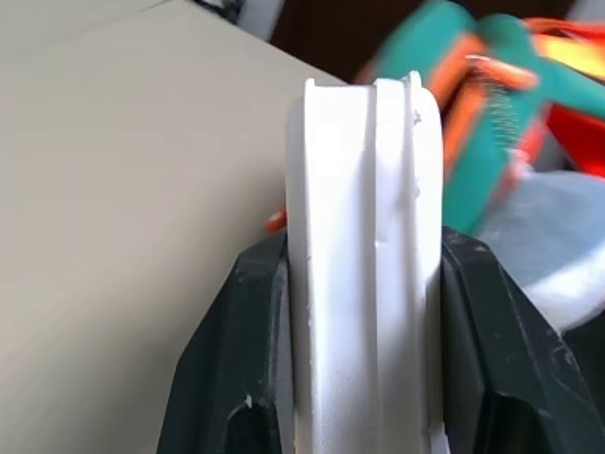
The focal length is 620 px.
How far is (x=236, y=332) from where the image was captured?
92 millimetres

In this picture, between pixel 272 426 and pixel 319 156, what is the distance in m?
0.05

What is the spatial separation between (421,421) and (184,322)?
1.070ft

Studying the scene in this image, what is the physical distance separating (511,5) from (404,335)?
7.632 feet

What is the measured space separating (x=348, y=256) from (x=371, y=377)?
22 millimetres

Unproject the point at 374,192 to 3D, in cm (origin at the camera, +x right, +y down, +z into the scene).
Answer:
(1.3, -0.6, 10.9)

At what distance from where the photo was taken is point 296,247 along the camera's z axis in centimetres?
11.3

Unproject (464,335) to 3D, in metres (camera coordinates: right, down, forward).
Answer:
(0.024, 0.016, 0.092)

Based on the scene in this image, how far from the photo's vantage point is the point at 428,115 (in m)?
0.11

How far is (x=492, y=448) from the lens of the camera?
0.08 metres

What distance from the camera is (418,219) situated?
10.8cm

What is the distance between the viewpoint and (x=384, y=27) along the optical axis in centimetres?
236.4

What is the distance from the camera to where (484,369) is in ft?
0.27

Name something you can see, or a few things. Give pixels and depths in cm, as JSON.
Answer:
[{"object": "case", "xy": [366, 256], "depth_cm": 11.0}]

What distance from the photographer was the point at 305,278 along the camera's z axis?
0.11 m
